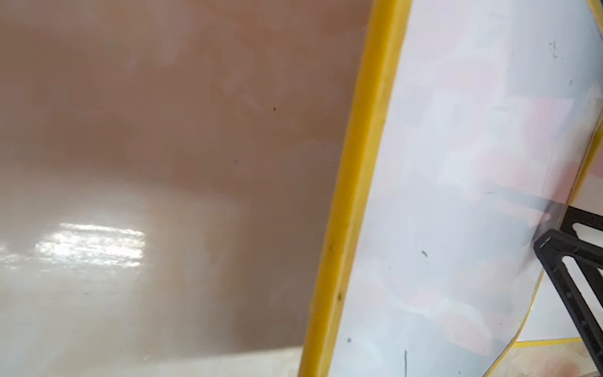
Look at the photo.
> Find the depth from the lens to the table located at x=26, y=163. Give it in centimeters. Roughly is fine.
11
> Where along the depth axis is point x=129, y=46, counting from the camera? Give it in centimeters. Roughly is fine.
12
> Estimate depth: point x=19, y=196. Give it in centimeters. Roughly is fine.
12
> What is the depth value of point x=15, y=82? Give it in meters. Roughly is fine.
0.11
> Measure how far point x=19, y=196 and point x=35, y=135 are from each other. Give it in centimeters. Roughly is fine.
2
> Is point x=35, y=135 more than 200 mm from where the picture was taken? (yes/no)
no
